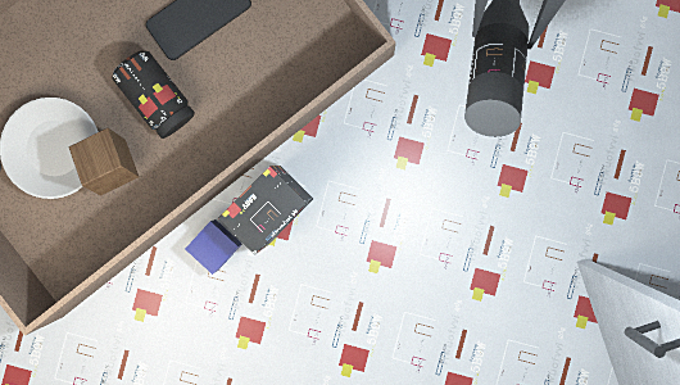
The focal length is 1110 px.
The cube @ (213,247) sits 154 centimetres from the camera.
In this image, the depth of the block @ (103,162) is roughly 149 centimetres.
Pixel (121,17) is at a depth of 159 centimetres.
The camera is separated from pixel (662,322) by 113 centimetres.
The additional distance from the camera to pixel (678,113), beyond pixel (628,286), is 32 centimetres.
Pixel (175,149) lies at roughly 159 centimetres from the camera.
